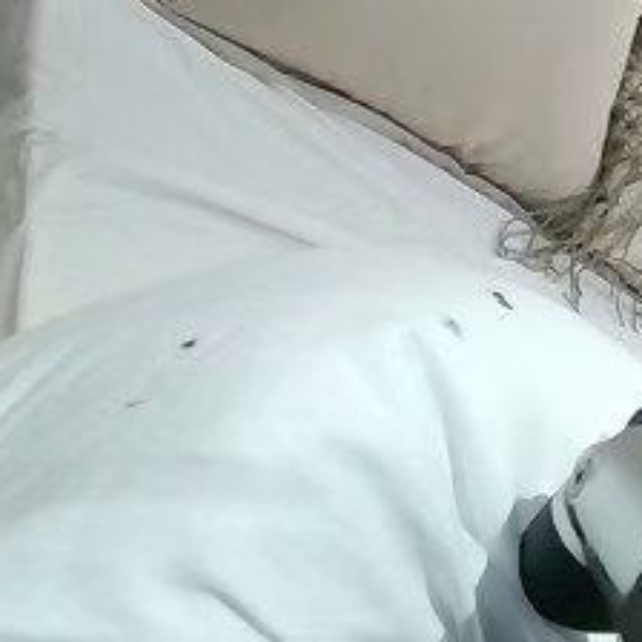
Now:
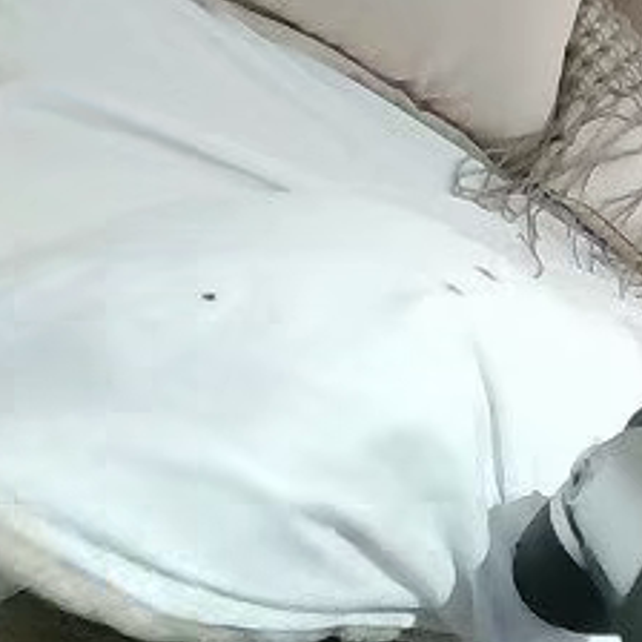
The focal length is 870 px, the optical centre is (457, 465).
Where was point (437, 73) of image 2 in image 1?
[484, 137]
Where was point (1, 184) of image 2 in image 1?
[63, 255]
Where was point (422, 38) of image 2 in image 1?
[470, 104]
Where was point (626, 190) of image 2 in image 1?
out of view
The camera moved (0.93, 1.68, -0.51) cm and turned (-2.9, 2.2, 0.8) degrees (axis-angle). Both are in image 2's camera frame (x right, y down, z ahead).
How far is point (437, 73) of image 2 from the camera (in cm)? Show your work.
In image 1: (484, 137)
Lens distortion: small
Corrected for the turn = (484, 137) rotated by (2.9, -2.2, -0.8) degrees = (446, 86)
Shift in y = 86 − 73 = 13 px
Pixels from centre = 86 − 465 = -379 px
Depth = (focal length × move down − pixels from centre × move ahead) ÷ shift = (870 × 1.68 − (-379) × (-0.51)) ÷ 13 = (1461.6 − 193.29) ÷ 13 = 1268.31 ÷ 13 = 97.6 cm
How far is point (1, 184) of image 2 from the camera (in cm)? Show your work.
In image 1: (63, 255)
Lens distortion: small
Corrected for the turn = (63, 255) rotated by (2.9, -2.2, -0.8) degrees = (13, 209)
Shift in y = 209 − 184 = 25 px
Pixels from centre = 209 − 465 = -256 px
Depth = (focal length × move down − pixels from centre × move ahead) ÷ shift = (870 × 1.68 − (-256) × (-0.51)) ÷ 25 = (1461.6 − 130.56) ÷ 25 = 1331.04 ÷ 25 = 53.2 cm
